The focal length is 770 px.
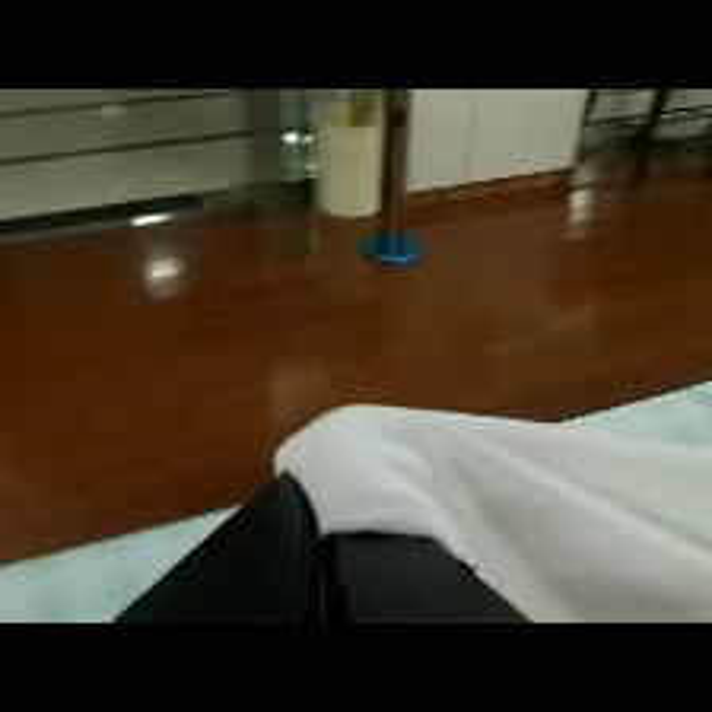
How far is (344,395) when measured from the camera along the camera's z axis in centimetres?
110.4
